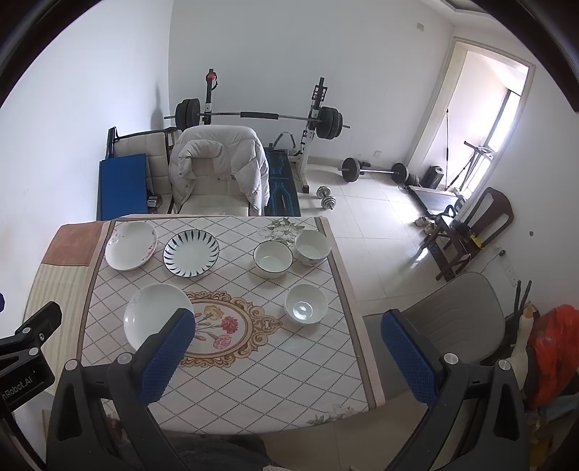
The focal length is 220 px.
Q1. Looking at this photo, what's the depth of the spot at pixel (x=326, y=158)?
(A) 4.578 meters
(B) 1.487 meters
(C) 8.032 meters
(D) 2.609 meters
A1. D

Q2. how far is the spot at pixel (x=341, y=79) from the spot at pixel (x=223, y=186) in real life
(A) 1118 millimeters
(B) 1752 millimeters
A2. B

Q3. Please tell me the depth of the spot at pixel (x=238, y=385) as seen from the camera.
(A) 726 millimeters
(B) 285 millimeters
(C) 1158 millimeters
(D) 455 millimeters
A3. D

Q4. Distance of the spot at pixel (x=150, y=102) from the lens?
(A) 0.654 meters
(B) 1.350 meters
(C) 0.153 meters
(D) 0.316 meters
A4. B

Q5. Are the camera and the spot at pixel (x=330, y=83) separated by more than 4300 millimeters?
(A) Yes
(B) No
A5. B

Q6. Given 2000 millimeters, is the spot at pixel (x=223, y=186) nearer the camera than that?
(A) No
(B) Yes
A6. B

